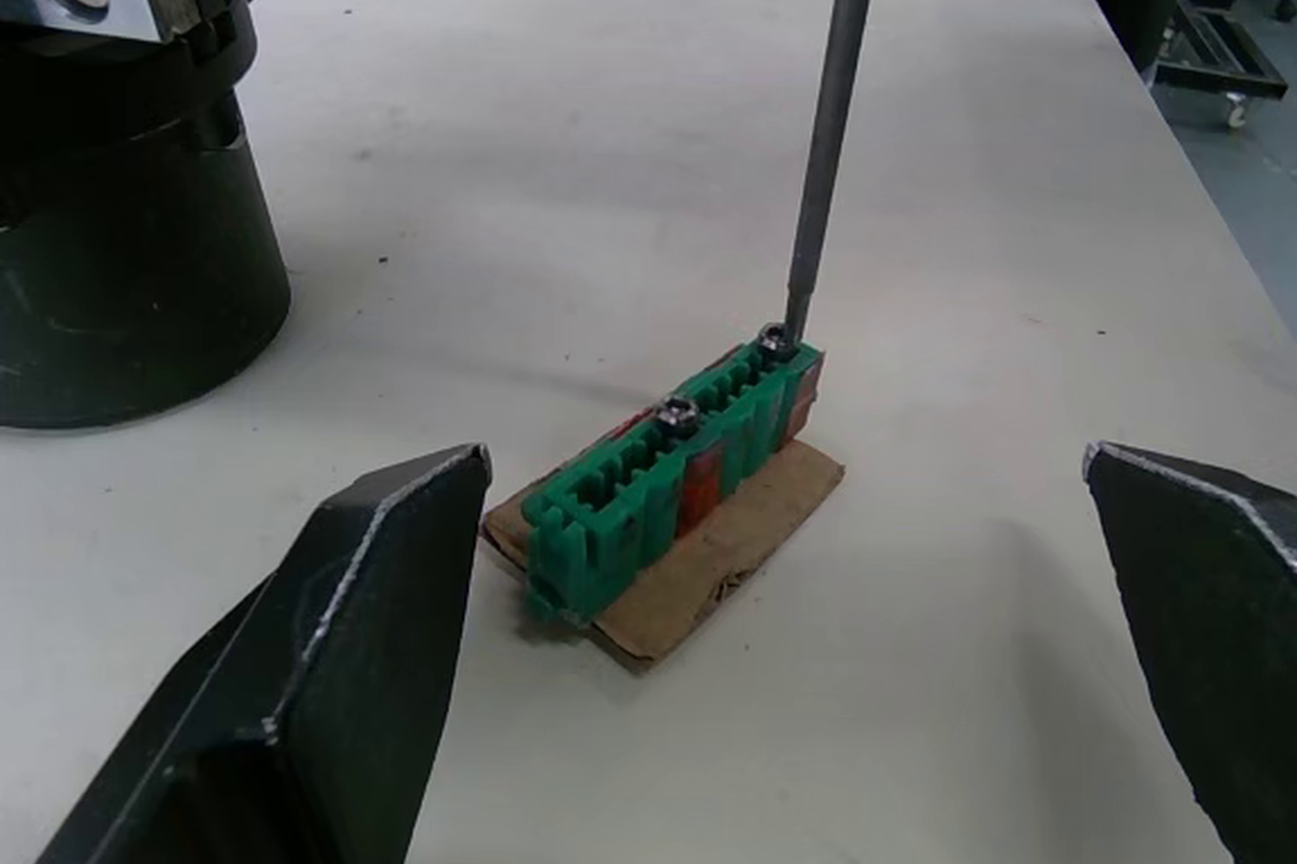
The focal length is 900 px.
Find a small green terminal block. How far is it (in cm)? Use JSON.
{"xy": [610, 513], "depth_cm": 9.6}
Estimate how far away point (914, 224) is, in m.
0.173
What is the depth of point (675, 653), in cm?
10.1
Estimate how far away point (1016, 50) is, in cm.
24.6
